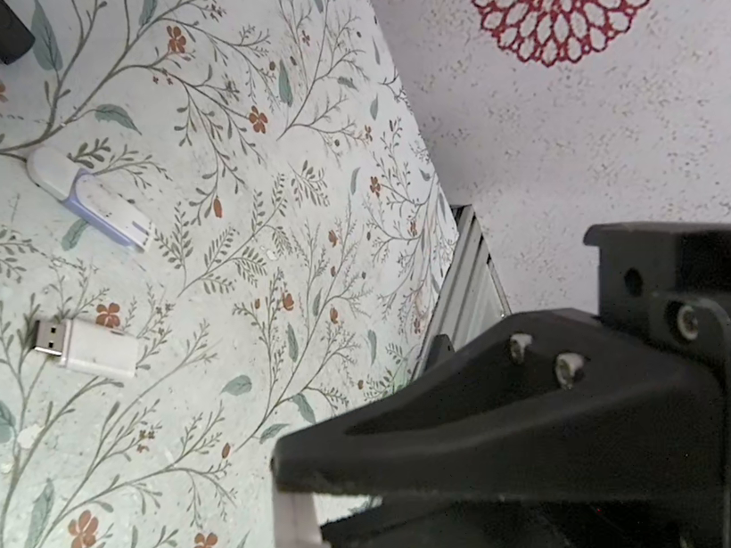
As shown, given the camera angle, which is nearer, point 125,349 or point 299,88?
point 125,349

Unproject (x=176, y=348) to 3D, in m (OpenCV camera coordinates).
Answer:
(-0.096, 0.035, 0.294)

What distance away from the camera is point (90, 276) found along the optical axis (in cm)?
25.8

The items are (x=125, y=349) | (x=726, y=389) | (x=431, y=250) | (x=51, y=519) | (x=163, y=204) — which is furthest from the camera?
(x=431, y=250)

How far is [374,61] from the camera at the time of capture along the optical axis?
20.59 inches

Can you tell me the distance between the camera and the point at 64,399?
9.36 inches

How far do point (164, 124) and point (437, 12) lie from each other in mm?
445

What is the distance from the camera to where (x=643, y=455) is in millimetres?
112

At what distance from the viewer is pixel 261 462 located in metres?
0.332

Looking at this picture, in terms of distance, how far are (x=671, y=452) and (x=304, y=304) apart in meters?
0.301

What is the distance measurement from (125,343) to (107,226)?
50 millimetres

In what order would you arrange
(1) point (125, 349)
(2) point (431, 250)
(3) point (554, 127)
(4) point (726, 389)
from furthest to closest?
1. (3) point (554, 127)
2. (2) point (431, 250)
3. (1) point (125, 349)
4. (4) point (726, 389)

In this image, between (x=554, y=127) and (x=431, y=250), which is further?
(x=554, y=127)

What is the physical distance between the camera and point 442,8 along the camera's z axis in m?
0.666

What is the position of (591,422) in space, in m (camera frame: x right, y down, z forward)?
(0.041, 0.026, 0.112)

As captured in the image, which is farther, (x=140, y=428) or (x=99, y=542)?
(x=140, y=428)

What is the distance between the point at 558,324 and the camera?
144 millimetres

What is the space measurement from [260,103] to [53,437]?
0.239 meters

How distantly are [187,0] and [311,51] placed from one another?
0.131 m

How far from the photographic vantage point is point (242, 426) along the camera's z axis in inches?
12.74

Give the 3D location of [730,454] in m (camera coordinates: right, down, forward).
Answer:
(0.064, 0.030, 0.110)

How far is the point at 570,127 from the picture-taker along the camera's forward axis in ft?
2.285
